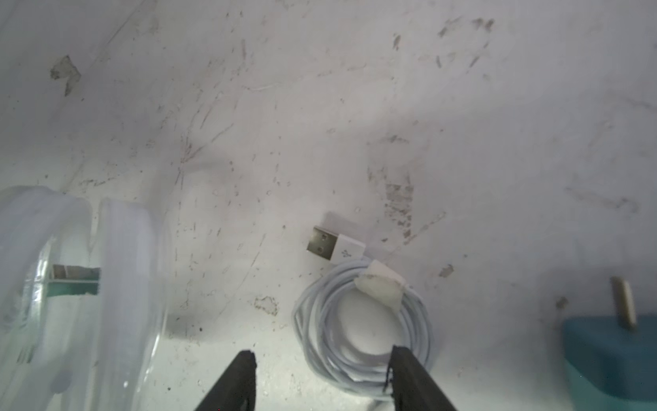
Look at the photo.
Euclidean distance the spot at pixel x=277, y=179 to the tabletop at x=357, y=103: 2.1 in
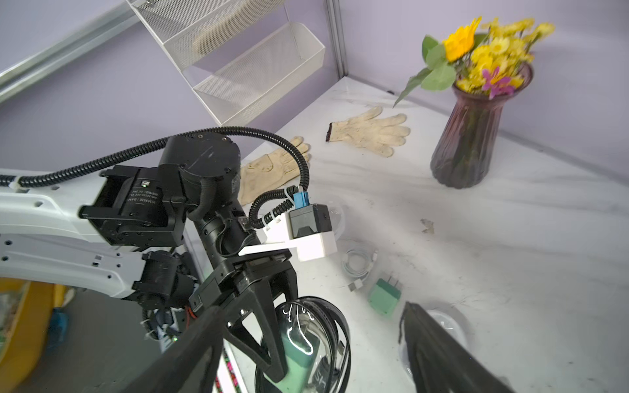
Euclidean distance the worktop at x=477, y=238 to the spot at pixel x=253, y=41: 26.5 in
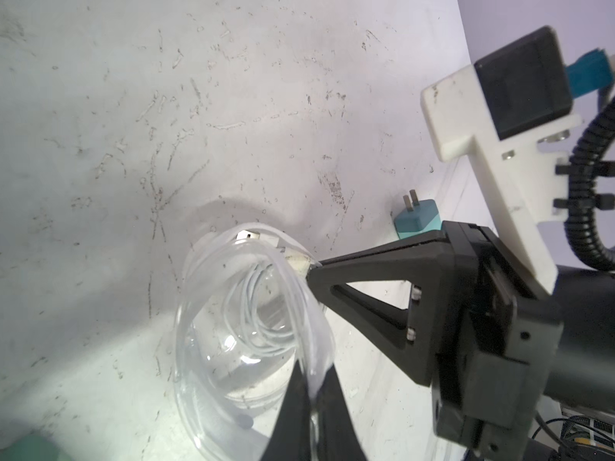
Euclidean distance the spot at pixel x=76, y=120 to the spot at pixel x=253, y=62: 4.2 in
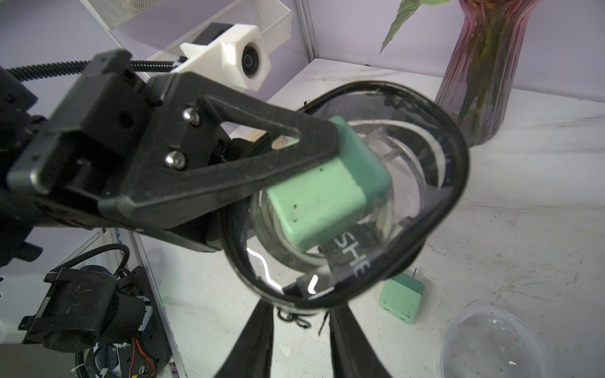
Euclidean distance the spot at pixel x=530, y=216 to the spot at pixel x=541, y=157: 4.1 in
